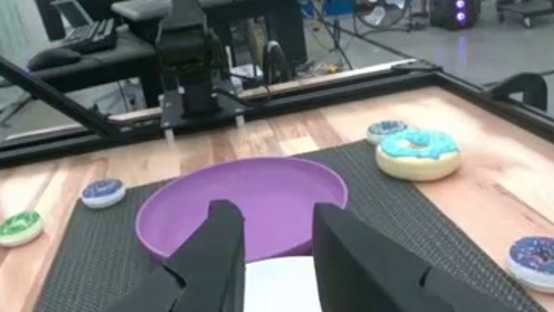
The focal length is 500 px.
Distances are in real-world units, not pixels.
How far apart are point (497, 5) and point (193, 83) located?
3866 millimetres

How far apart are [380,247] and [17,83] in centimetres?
74.0

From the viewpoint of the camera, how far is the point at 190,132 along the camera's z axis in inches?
29.83

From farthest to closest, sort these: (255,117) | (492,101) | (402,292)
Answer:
(255,117) > (492,101) > (402,292)

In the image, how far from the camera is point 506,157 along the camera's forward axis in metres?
0.54

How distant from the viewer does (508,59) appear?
319.2 centimetres

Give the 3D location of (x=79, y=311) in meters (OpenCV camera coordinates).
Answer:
(-0.157, 0.124, 0.394)

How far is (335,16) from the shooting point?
12.377ft

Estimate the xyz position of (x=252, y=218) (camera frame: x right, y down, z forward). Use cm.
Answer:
(-2.5, 5.9, 48.3)

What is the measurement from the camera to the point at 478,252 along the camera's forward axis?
0.40 meters

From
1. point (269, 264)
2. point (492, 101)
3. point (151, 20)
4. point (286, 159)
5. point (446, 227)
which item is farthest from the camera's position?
point (151, 20)

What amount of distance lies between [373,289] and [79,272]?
42.7 cm

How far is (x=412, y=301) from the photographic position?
67mm

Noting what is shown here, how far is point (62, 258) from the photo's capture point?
47.2cm

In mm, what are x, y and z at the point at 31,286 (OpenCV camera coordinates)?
(-218, 116, 435)

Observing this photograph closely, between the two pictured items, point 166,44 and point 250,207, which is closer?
point 250,207

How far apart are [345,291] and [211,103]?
0.70 meters

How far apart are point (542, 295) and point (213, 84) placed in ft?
1.76

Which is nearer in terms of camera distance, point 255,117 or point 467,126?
point 467,126

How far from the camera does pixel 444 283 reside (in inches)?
2.84

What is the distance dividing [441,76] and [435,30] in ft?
11.50

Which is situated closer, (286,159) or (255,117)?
(286,159)

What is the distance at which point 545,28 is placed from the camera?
372.2 centimetres
